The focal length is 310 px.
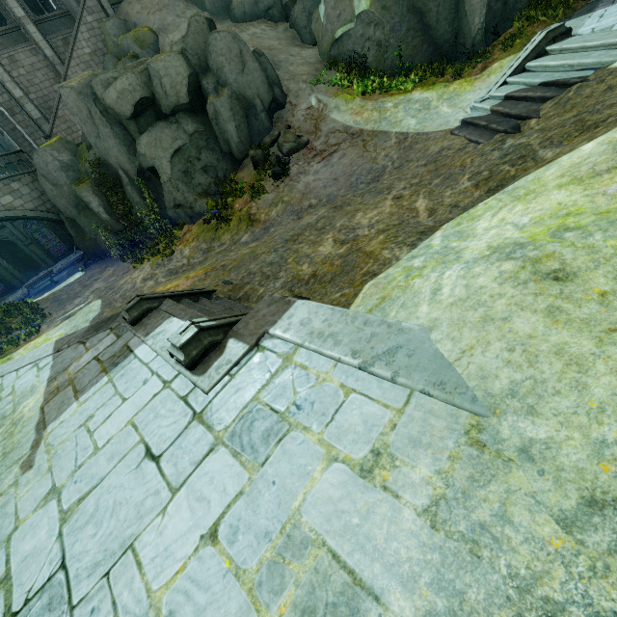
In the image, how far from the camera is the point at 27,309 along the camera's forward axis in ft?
55.1

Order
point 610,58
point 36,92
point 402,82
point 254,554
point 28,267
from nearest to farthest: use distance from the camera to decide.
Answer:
point 254,554 → point 610,58 → point 402,82 → point 36,92 → point 28,267

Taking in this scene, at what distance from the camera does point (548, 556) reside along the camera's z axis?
1656 mm

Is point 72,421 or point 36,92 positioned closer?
point 72,421

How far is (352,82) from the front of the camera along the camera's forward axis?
47.8 ft

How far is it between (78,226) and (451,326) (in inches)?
973

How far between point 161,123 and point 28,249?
2810cm

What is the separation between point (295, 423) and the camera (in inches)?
117

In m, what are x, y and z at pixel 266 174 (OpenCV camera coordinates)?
(-1.90, -6.04, 13.96)

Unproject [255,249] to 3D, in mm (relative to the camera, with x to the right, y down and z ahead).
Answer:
(-1649, -1860, 9680)

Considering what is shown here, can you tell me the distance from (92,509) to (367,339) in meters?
3.45

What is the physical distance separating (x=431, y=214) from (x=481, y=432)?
562 centimetres

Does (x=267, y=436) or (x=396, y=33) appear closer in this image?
(x=267, y=436)

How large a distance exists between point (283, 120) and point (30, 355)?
13.8m

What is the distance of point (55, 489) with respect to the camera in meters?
3.78

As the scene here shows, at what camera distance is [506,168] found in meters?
6.34

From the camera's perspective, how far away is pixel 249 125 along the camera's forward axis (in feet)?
48.7

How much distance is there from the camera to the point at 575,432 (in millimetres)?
1895

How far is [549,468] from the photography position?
74.2 inches

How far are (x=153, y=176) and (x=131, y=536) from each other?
60.3ft

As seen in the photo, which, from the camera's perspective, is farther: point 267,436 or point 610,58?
point 610,58

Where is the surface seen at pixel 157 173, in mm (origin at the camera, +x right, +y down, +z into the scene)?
(-8047, -7224, 16453)

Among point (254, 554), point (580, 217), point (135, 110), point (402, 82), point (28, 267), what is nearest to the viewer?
point (254, 554)
